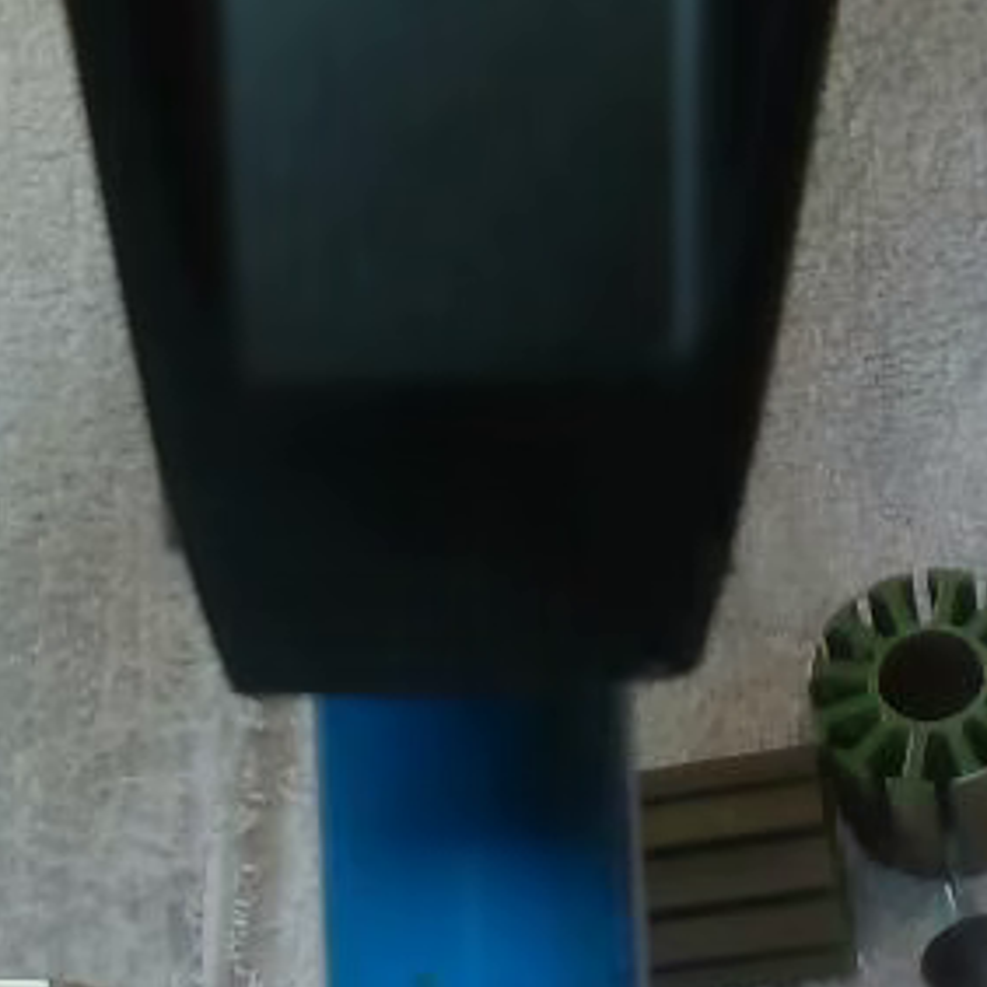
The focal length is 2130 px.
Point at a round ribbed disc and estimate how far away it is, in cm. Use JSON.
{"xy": [939, 666], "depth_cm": 35.4}
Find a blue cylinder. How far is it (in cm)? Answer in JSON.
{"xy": [481, 852], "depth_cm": 9.5}
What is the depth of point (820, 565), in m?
0.409
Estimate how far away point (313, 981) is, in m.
0.403
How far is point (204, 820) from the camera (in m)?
0.425
